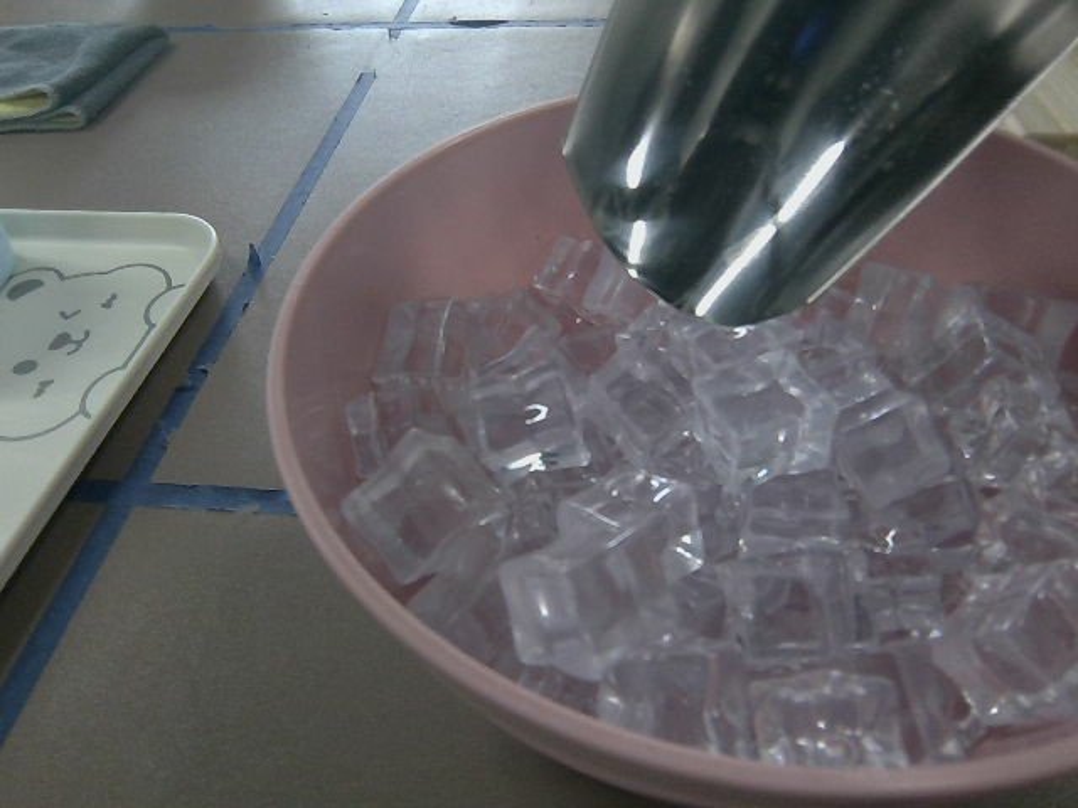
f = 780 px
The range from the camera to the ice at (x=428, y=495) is 0.167 m.
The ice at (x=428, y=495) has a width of 0.029 m.
